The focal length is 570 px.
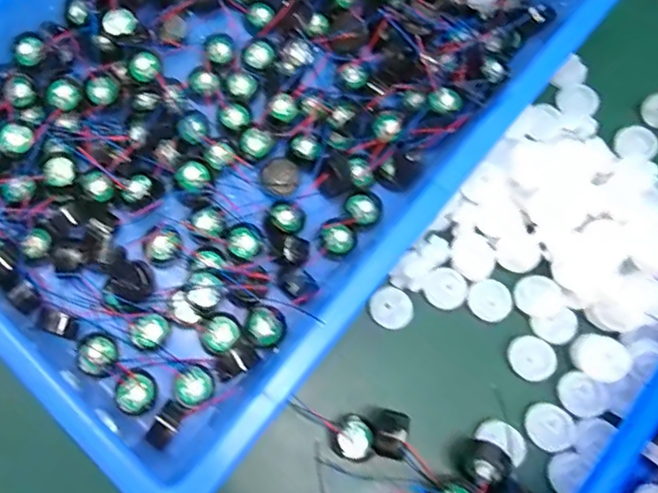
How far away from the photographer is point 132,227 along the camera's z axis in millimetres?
290

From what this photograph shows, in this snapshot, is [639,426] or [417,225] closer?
[417,225]

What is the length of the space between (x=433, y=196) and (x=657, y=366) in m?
0.137

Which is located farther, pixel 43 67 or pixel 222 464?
pixel 43 67

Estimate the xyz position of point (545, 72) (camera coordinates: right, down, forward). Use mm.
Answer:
(103, -88, 306)

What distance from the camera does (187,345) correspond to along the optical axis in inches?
11.31

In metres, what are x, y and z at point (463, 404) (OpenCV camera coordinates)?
(0.064, 0.078, 0.322)

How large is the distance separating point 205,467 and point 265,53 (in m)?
0.226

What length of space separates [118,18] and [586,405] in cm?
31.3

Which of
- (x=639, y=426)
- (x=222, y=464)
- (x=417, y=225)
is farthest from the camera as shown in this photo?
(x=639, y=426)

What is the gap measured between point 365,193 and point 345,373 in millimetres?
96

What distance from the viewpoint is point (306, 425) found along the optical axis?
0.296 metres

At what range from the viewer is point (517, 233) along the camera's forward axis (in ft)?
1.094

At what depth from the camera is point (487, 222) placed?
0.330 m

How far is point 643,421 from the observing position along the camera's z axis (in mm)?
303

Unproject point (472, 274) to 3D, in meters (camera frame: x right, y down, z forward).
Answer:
(0.072, 0.013, 0.328)

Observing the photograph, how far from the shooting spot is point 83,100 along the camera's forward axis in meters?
0.285

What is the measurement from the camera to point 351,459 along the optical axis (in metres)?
0.294

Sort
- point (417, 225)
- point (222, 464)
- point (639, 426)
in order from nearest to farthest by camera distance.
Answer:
point (222, 464) < point (417, 225) < point (639, 426)

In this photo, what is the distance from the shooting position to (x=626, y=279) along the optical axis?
33.5 centimetres

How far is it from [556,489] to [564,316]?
0.270ft

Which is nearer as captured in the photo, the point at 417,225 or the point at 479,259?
the point at 417,225

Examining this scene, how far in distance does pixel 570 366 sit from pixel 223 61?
24.6 cm
